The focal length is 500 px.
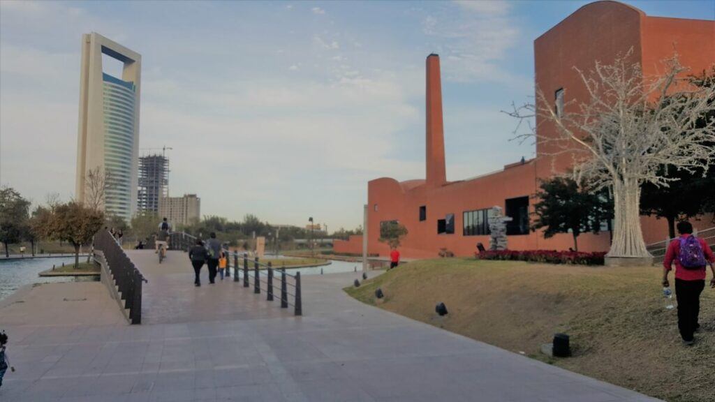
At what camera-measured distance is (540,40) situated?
29.5 metres

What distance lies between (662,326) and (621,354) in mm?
745

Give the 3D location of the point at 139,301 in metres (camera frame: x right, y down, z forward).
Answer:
(-4.34, 1.99, 9.91)

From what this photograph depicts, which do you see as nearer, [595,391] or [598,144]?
[595,391]

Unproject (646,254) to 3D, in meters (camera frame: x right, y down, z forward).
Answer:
(7.80, 1.44, 13.44)

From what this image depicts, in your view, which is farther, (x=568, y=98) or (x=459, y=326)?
(x=568, y=98)

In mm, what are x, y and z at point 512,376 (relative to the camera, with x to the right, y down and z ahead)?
(1894, 2150, 6105)

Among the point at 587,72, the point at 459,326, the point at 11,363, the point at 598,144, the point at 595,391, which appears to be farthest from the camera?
the point at 587,72

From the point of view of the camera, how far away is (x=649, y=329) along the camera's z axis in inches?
265

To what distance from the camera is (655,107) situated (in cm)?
1461

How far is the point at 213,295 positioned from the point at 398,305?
4.95 metres

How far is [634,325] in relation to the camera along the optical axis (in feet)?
23.1

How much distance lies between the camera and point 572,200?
18.3 metres

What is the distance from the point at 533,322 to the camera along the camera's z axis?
8719mm

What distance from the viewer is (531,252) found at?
642 inches

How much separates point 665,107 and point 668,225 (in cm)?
858

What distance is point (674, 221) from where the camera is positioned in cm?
1947

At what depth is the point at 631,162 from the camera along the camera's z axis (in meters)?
13.6

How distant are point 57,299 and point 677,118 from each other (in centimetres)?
1832

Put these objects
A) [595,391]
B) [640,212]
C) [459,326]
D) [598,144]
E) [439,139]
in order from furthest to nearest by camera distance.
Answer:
[439,139] > [640,212] > [598,144] > [459,326] > [595,391]

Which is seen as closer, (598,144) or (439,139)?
(598,144)

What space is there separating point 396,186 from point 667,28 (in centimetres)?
3565

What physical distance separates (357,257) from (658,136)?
47.5 metres
